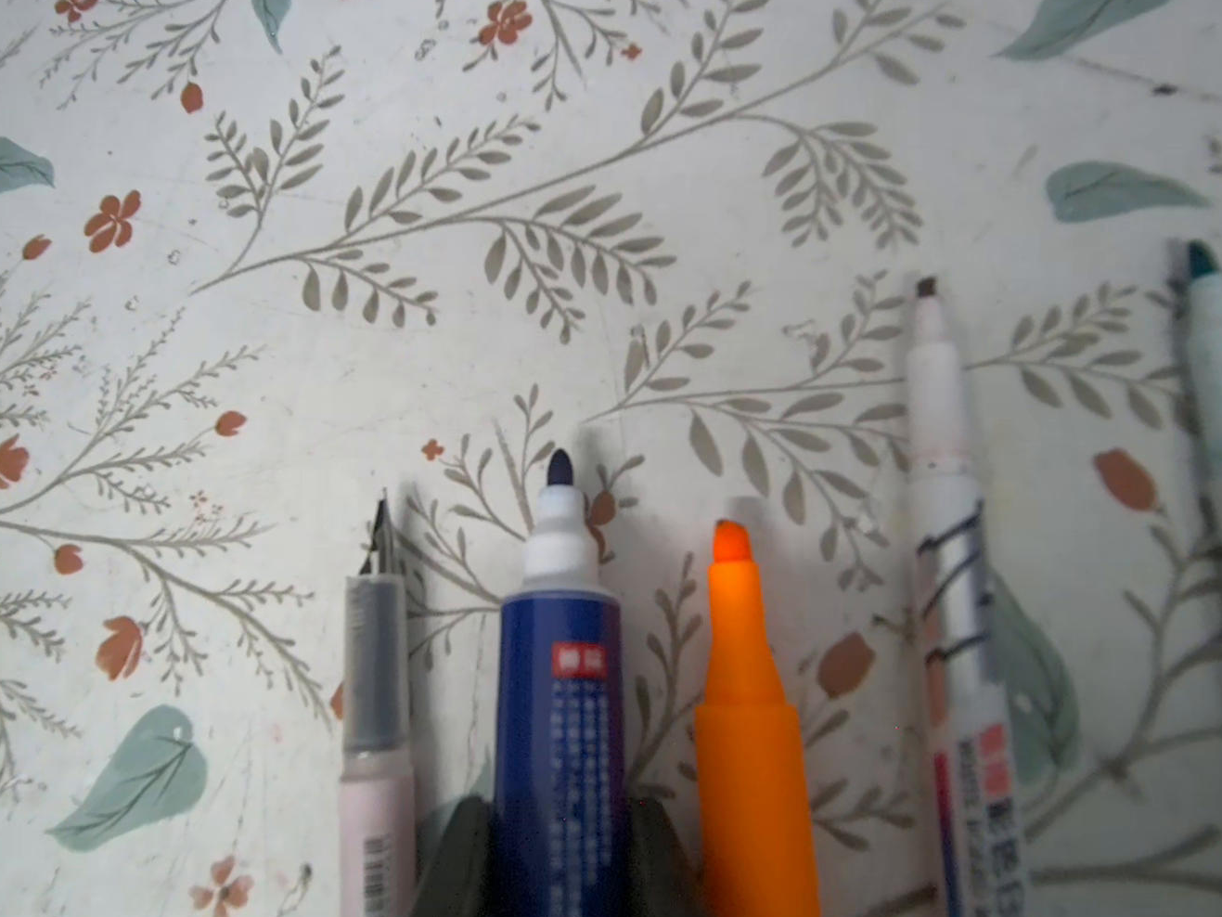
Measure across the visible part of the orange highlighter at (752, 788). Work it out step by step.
True size ≈ 1.5 cm
Edge pixels: (699, 794), (807, 782)
Size in the image = √((807 - 699)² + (794 - 782)²) = 109 px
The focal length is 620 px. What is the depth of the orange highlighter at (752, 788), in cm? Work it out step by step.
Depth = focal length · true size / size in the image = 620 · 1.5 / 109 = 8.5 cm
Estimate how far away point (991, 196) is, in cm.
11.1
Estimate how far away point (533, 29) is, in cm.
14.4
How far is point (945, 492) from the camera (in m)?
0.092
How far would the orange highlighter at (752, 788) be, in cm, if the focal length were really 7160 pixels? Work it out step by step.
Depth = focal length · true size / size in the image = 7160 · 1.5 / 109 = 98.5 cm
